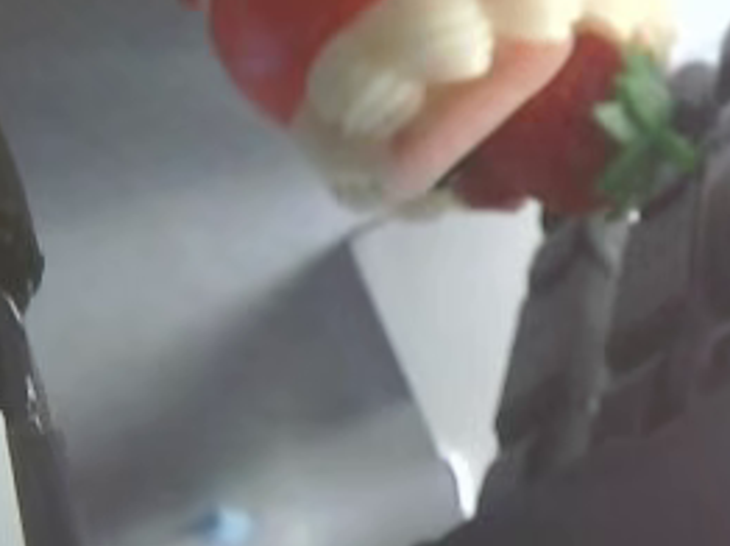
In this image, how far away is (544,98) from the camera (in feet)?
0.367

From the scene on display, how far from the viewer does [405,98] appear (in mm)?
114

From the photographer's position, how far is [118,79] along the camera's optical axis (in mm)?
173

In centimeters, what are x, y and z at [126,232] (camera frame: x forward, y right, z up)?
(21.8, -5.0, 0.9)

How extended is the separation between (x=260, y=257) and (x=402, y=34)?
0.144 m

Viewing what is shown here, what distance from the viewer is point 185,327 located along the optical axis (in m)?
0.271

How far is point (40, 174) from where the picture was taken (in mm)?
190

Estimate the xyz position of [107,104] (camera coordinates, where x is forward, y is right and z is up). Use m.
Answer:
(0.178, -0.044, 0.030)

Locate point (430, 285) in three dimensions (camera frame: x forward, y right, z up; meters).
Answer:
(0.239, 0.017, -0.003)

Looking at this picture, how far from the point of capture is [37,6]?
0.154 metres

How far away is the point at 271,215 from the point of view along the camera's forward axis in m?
0.232

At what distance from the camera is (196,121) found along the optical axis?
19.1cm

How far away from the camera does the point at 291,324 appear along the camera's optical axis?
29.5cm

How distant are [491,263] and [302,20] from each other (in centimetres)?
12.6

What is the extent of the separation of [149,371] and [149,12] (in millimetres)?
148
